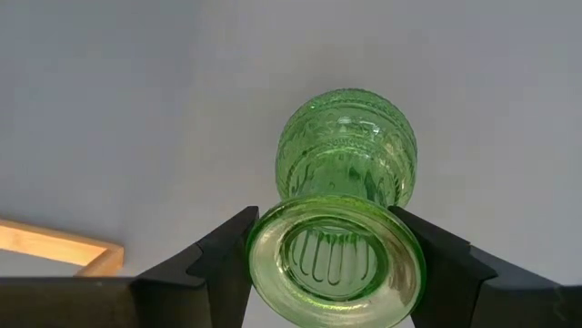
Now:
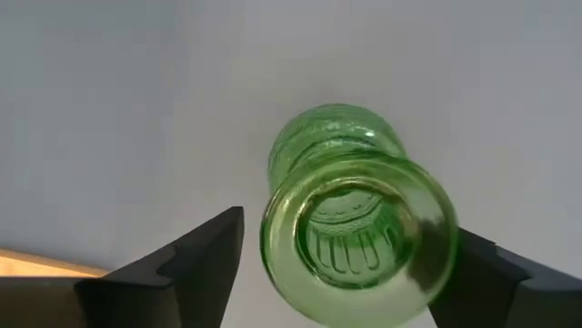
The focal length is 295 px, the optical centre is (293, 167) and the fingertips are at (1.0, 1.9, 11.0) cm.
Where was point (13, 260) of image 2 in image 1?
[20, 231]
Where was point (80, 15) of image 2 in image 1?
out of view
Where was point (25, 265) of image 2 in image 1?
[34, 236]
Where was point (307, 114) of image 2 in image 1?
[316, 104]
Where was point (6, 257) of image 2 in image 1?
[13, 228]
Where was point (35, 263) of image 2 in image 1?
[44, 235]
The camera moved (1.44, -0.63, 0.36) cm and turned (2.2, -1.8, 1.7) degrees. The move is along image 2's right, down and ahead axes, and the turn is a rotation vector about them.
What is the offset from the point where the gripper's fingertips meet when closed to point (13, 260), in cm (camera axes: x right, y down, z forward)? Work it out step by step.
Match in image 1: (20, 231)
Lens distortion: small
Without the rotation = (20, 231) rotated by (-2.2, 1.8, -1.7) degrees = (36, 249)
Shift in x = 36 - 13 = 23 px
Pixels from centre = 36 - 293 = -257 px
Depth = (focal length * move right - pixels from centre * move ahead) / shift = (295 * 1.44 - (-257) * 0.36) / 23 = (424.8 - (-92.52)) / 23 = 517.32 / 23 = 22.5 cm
Right of the camera ≈ -21.6 cm
Down from the camera ≈ 7.1 cm
From the fingertips = (right, down, depth) - fingertips = (-21.6, 7.1, 22.5) - (1.0, 1.9, 11.0) = (-22.6, 5.2, 11.5) cm
Between the fingers? no
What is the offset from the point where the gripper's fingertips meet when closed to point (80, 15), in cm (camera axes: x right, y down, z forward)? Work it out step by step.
Match in image 1: out of view, so can't triangulate
Depth ≈ 19.3 cm
Right of the camera ≈ -14.1 cm
Down from the camera ≈ -10.0 cm
From the fingertips = (right, down, depth) - fingertips = (-14.1, -10.0, 19.3) - (1.0, 1.9, 11.0) = (-15.1, -11.9, 8.3) cm
Between the fingers? no
